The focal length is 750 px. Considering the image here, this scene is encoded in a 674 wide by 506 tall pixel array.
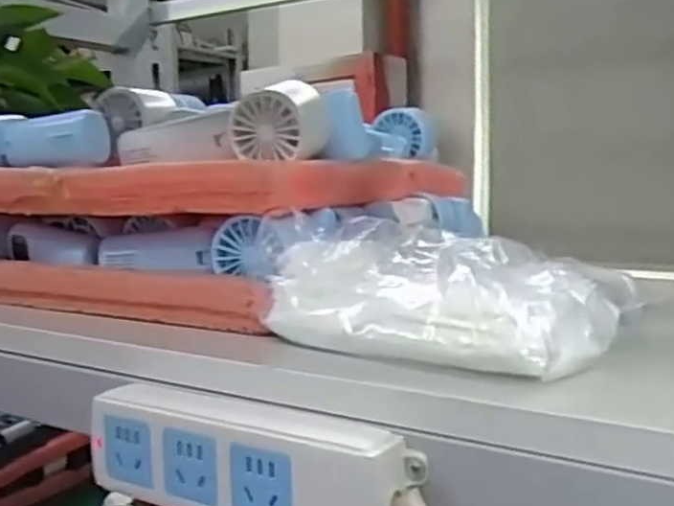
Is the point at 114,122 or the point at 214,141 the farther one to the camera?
the point at 114,122

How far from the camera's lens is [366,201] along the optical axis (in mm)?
589

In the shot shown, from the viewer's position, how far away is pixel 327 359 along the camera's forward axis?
1.265 ft

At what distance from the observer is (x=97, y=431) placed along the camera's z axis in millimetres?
396

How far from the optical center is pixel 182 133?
529 mm

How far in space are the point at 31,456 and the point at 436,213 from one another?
38.19 inches

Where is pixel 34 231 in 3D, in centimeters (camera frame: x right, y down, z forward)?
(-24.2, -1.7, 58.7)

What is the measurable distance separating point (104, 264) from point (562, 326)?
1.049 ft

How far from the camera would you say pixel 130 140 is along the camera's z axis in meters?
0.549

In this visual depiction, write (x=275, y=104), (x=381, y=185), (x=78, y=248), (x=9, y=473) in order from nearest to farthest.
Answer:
(x=275, y=104)
(x=78, y=248)
(x=381, y=185)
(x=9, y=473)

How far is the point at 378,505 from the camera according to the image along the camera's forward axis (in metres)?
0.317

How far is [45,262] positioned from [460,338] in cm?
34.3

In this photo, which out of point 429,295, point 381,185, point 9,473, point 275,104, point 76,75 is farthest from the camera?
point 9,473

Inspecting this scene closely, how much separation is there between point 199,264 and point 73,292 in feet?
0.367

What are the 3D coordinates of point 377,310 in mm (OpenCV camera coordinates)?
(21, 30, 388)

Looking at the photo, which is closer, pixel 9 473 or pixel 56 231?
pixel 56 231

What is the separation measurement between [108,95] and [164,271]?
17.5 centimetres

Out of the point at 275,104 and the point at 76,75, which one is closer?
the point at 275,104

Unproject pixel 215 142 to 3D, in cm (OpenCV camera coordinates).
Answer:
(-8.3, -7.6, 51.3)

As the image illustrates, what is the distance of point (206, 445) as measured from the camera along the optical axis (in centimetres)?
36.0

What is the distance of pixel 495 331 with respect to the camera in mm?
341

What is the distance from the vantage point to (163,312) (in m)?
0.495

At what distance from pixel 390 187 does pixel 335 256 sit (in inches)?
8.25
